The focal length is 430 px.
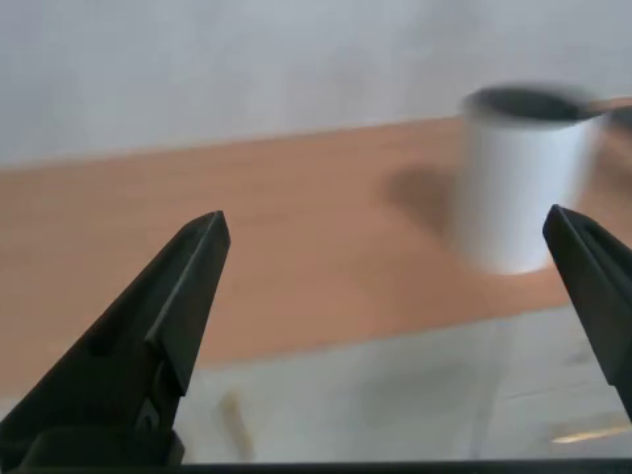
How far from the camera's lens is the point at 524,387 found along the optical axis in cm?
67.7

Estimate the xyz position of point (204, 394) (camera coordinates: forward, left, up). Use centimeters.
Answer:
(51.8, 13.0, -18.6)

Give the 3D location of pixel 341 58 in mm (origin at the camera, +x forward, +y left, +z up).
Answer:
(897, -56, 373)

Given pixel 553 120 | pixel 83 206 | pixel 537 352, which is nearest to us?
pixel 553 120

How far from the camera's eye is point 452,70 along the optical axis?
3.093ft

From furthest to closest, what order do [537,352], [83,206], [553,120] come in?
[83,206] → [537,352] → [553,120]

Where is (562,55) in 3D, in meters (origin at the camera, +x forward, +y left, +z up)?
(0.958, -0.584, 0.429)

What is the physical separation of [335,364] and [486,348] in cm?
21.4

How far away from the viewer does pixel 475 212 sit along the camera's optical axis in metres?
0.526

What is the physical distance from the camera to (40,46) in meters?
0.820

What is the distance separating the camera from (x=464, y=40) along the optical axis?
2.974ft

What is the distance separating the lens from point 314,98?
37.02 inches

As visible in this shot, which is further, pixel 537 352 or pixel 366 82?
pixel 366 82

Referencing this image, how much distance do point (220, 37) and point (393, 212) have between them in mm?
487

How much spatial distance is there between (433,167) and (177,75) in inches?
21.11

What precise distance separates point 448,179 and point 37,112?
80.4 centimetres

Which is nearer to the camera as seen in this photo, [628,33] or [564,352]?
[564,352]

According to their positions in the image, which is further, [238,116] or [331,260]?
[238,116]

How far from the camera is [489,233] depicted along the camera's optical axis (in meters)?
0.525

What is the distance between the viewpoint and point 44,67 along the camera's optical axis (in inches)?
33.13

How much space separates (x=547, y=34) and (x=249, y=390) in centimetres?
96.8

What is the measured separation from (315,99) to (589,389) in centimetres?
79.7

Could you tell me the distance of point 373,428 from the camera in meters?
0.662
